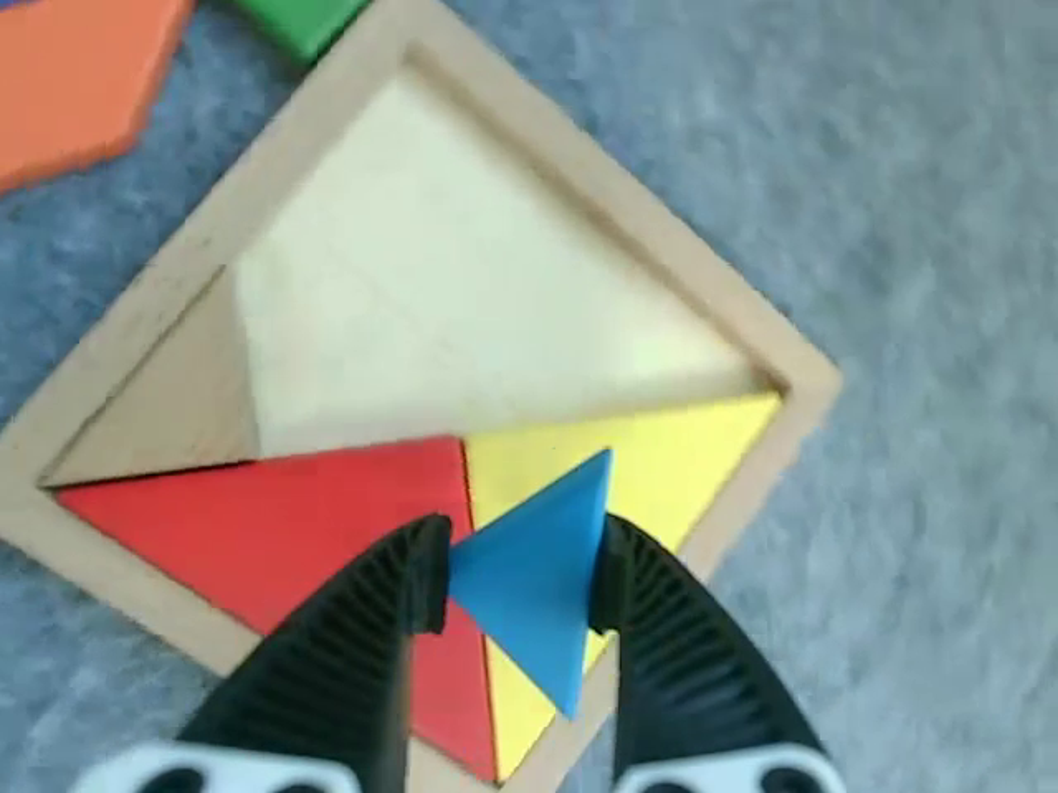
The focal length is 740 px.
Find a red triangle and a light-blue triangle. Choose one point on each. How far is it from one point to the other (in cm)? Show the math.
Red triangle: pixel (283, 531), depth ≈ 13.2 cm
Light-blue triangle: pixel (534, 587), depth ≈ 10.8 cm
Difference in the image plane ≈ 4.5 cm
Depth difference = 13.2 − 10.8 = 2.4 cm
Total distance = √(difference in the image plane² + depth difference²) = √(4.5² + 2.4²) = 5.1 cm
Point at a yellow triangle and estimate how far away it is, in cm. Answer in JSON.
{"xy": [680, 455], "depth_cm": 15.3}
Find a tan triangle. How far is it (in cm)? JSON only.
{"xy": [164, 405], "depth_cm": 12.6}
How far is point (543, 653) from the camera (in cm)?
10.9
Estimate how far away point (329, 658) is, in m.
0.087
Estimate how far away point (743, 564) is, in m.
0.168
